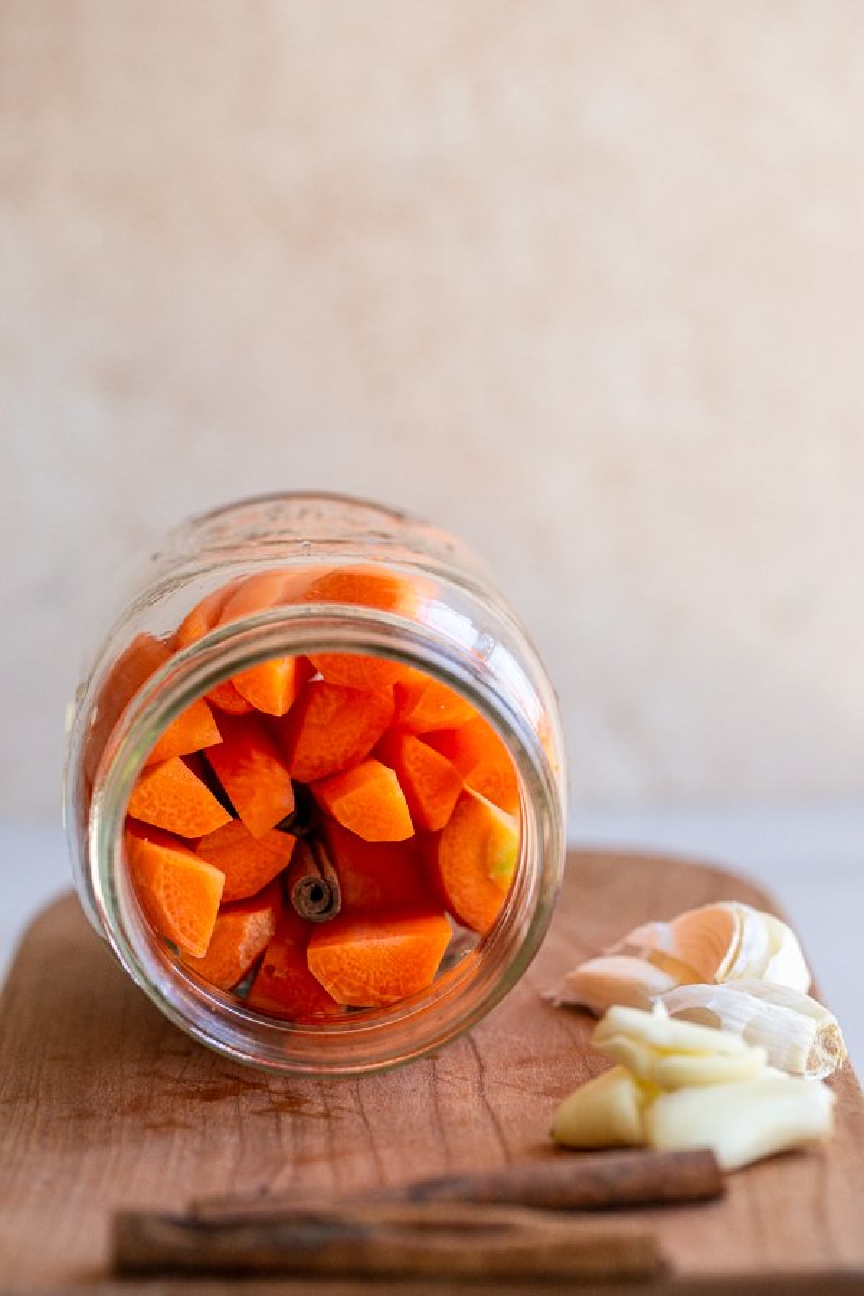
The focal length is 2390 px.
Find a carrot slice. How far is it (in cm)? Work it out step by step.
Pixel: (378, 956)
Endpoints: (310, 969), (448, 942)
Span in pixels = sqrt((448 - 310)**2 + (969 - 942)**2) = 141 px
Actual span ~ 2.3 cm
Distance = focal length * actual span / span in pixels = 2390 * 2.3 / 141 = 39.0 cm
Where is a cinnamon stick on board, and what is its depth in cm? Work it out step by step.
Pixel: (386, 1246)
Endpoints: (114, 1242), (658, 1250)
Span in pixels = sqrt((658 - 114)**2 + (1250 - 1242)**2) = 544 px
Actual span ~ 7.3 cm
Distance = focal length * actual span / span in pixels = 2390 * 7.3 / 544 = 32.1 cm
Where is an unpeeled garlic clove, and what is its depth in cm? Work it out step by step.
Pixel: (722, 945)
Endpoints: (624, 938), (802, 954)
Span in pixels = sqrt((802 - 624)**2 + (954 - 938)**2) = 179 px
Actual span ~ 3.1 cm
Distance = focal length * actual span / span in pixels = 2390 * 3.1 / 179 = 41.4 cm
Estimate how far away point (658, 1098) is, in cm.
36.0
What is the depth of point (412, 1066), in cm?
39.6
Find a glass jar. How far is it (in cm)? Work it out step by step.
Pixel: (300, 627)
Endpoints: (287, 497), (352, 1072)
Span in pixels = sqrt((352 - 287)**2 + (1072 - 497)**2) = 579 px
Actual span ~ 9.3 cm
Distance = focal length * actual span / span in pixels = 2390 * 9.3 / 579 = 38.4 cm
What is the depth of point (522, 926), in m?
0.38
